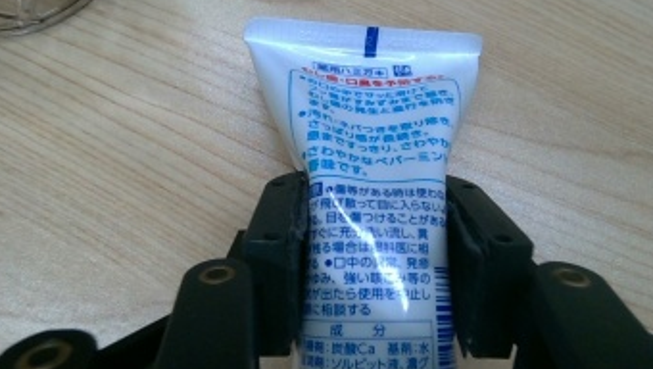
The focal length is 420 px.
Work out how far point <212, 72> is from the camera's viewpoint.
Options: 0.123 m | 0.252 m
0.123 m
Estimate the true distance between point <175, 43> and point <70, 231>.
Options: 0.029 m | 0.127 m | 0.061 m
0.061 m
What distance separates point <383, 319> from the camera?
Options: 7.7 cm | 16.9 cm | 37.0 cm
7.7 cm
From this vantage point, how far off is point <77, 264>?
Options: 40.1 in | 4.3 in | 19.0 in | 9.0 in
4.3 in
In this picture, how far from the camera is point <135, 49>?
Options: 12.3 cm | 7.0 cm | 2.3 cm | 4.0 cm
12.3 cm
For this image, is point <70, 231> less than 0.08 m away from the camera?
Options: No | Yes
No
